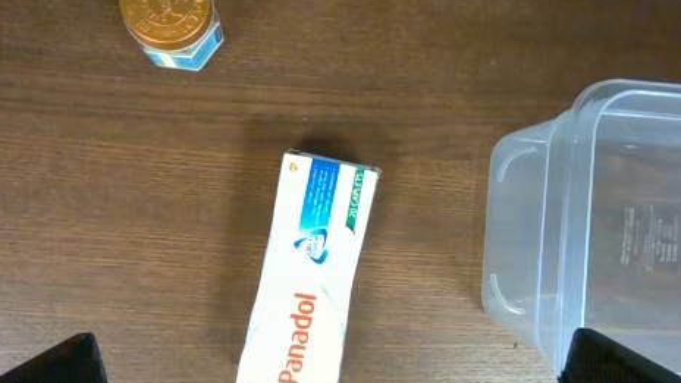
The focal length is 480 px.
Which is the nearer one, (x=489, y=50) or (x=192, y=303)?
(x=192, y=303)

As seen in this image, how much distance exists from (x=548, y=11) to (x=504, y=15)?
0.03 m

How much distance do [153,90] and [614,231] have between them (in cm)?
28.4

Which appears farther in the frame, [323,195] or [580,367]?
[323,195]

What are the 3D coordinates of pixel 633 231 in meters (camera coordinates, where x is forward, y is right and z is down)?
(0.296, 0.183, 0.025)

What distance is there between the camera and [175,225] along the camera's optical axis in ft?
0.84

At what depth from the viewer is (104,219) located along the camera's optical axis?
0.823 ft

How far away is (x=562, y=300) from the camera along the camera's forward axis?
0.18m

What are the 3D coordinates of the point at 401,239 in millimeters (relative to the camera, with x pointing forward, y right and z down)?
(275, 35, 28)

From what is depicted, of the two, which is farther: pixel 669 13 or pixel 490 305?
pixel 669 13

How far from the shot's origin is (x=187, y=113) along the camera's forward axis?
0.26 metres

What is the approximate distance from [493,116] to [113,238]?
0.23m

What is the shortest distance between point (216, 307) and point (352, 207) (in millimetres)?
94

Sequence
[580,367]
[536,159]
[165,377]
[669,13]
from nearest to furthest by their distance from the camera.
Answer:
[580,367] → [536,159] → [165,377] → [669,13]

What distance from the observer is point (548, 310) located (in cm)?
19.5

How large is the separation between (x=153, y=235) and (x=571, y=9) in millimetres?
281

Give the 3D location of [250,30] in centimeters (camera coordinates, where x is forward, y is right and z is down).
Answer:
(26.4, -5.0, -9.0)

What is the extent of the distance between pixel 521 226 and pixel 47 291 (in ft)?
0.81

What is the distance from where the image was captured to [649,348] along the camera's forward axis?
0.30 m

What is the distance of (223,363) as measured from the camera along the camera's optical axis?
0.26 meters

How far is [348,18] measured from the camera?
0.892 ft

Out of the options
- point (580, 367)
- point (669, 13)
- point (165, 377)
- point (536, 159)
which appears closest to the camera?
point (580, 367)

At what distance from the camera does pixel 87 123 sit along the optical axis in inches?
9.85
